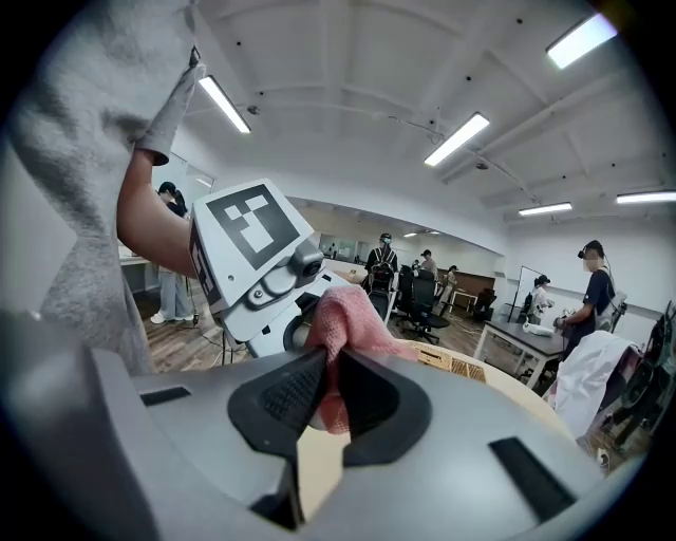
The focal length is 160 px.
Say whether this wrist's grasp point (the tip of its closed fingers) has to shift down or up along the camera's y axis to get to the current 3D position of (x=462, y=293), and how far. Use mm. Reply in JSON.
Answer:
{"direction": "down", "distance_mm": 791}

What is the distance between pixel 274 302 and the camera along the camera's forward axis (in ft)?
0.388

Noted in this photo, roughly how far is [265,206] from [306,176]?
12.266 ft

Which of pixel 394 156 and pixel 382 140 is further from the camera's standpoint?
pixel 394 156

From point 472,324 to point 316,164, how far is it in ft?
18.269

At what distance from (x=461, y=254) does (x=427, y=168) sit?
3.403 meters

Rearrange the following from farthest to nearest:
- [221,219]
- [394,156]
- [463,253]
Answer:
[463,253] > [394,156] > [221,219]

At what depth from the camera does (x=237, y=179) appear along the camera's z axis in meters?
3.140

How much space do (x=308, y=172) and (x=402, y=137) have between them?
2.123m

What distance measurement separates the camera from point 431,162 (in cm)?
203.6

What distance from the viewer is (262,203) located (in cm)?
10.7

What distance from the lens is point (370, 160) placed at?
319.5cm

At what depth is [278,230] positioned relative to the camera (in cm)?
11.2

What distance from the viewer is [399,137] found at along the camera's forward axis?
258.9cm

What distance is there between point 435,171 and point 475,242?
7.034 feet

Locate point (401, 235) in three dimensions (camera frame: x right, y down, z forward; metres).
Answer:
(2.194, -1.128, 5.141)

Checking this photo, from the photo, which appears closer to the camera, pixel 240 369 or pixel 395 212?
pixel 240 369

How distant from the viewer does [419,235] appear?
203.08 inches

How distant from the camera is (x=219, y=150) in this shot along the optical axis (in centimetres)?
269.3

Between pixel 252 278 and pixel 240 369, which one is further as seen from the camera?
pixel 252 278

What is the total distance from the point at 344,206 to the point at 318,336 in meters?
3.517

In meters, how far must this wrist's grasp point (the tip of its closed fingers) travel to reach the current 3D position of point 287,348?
0.032

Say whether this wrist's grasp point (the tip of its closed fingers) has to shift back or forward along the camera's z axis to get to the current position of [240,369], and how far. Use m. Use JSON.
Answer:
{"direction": "back", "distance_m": 0.046}

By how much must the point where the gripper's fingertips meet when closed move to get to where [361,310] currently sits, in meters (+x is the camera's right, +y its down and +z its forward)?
(0.024, -0.024, 0.002)

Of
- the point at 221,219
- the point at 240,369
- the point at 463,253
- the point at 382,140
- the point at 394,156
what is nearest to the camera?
the point at 240,369

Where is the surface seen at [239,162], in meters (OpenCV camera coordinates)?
(-2.355, -2.556, 3.072)

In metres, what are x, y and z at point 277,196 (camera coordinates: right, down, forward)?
(-0.049, -0.060, 0.121)
